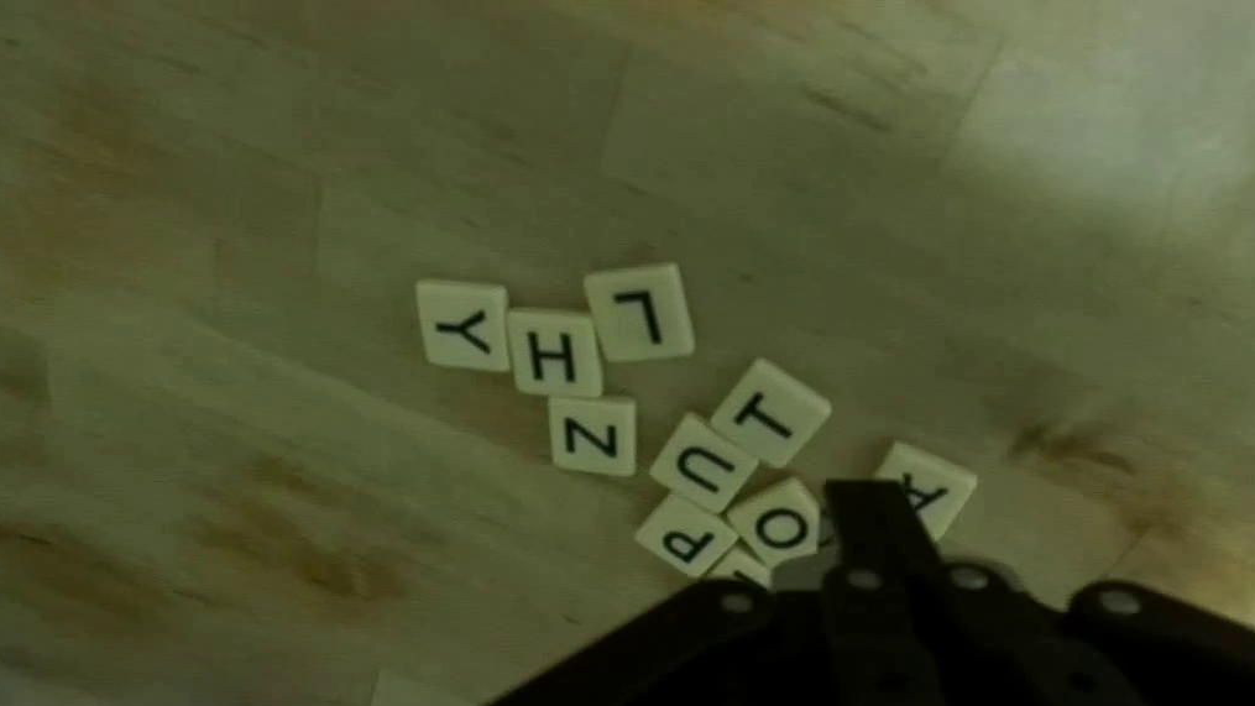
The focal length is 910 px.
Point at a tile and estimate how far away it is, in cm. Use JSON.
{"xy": [772, 412], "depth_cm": 18.5}
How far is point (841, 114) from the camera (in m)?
0.154
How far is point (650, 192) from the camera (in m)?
0.168
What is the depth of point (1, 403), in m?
0.233
